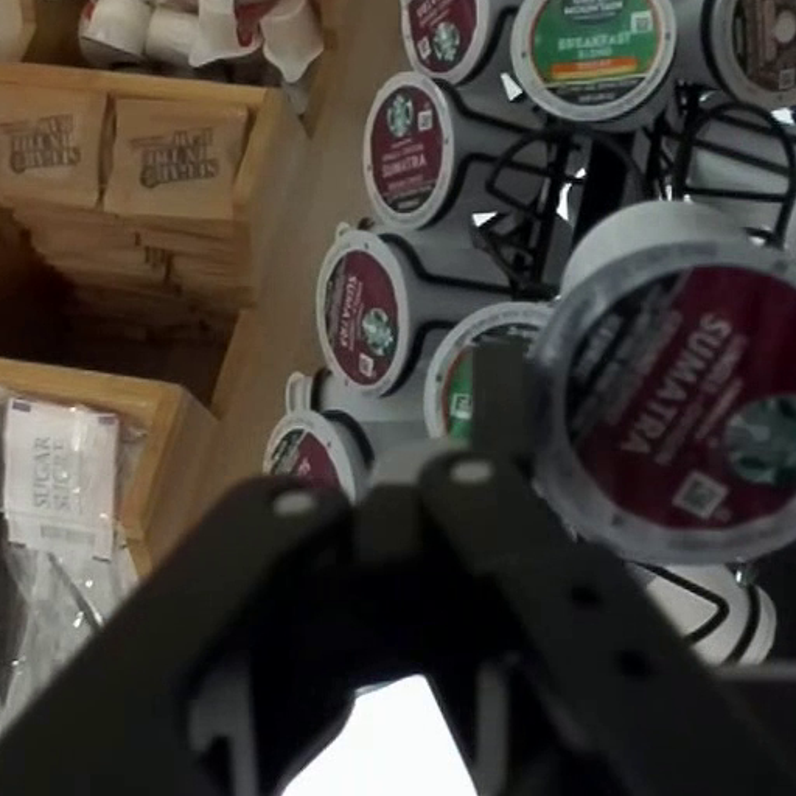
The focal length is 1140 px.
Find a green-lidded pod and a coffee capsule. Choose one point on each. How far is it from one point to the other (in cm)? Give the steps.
Green-lidded pod: at (591, 42), depth: about 34.6 cm
Coffee capsule: at (706, 406), depth: about 15.5 cm
Difference across the image: about 9.2 cm
Depth difference = 34.6 - 15.5 = 19.1 cm
Distance = sqrt(difference across the image^2 + depth difference^2) = sqrt(9.2^2 + 19.1^2) = 21.2 cm
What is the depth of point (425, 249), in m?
0.360
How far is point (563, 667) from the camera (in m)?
0.087
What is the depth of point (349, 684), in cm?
11.8
